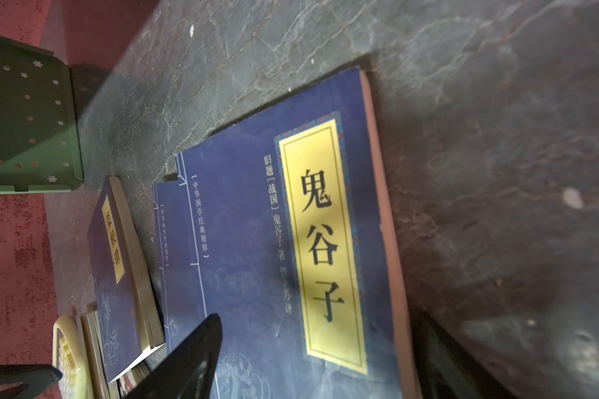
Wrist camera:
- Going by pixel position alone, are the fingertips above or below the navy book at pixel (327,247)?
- below
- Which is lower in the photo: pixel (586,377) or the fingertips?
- pixel (586,377)
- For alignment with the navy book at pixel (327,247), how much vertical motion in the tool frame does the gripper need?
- 30 millimeters up
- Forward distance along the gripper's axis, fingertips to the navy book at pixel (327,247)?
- 11 millimeters
